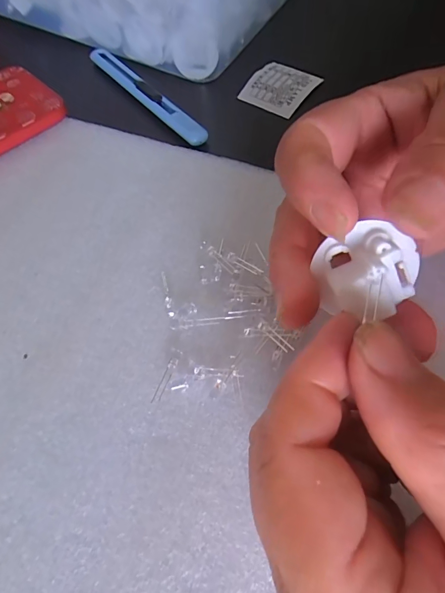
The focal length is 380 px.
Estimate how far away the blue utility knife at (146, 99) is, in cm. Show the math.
Edges: (92, 50), (205, 143)
Real size across the line of sight ≈ 10.3 cm
Size in the image = sqrt((205 - 92)^2 + (143 - 50)^2) = 146 px
Distance = focal length * real size / size in the image = 380 * 10.3 / 146 = 26.8 cm
